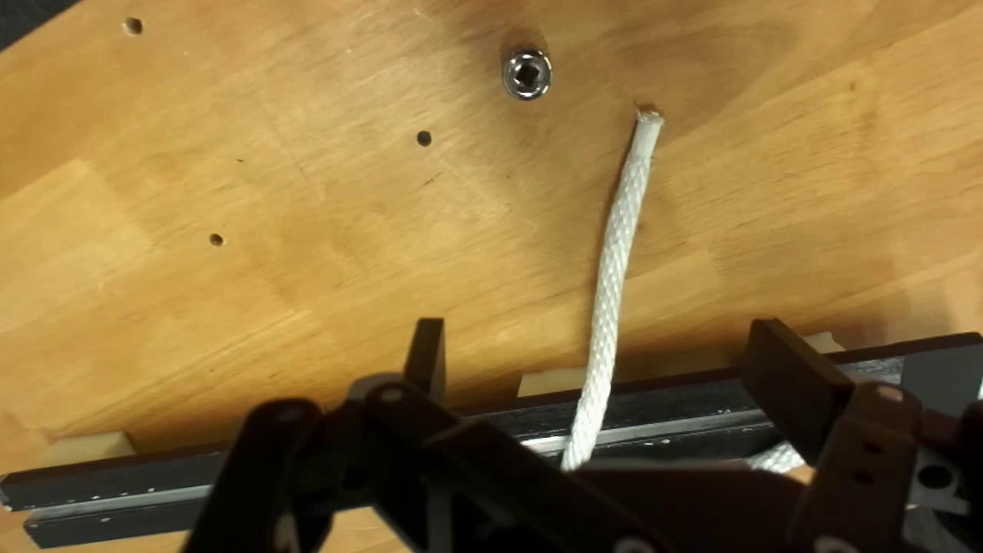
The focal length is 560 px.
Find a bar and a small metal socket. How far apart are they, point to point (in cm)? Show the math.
Bar: at (676, 403), depth ≈ 36.8 cm
Small metal socket: at (527, 74), depth ≈ 31.4 cm
Offset across the image ≈ 21.9 cm
Depth offset = 36.8 - 31.4 = 5.4 cm
Total distance = sqrt(offset across the image^2 + depth offset^2) = sqrt(21.9^2 + 5.4^2) = 22.6 cm
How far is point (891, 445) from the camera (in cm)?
9.2
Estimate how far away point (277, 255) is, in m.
0.39
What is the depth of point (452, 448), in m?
0.09
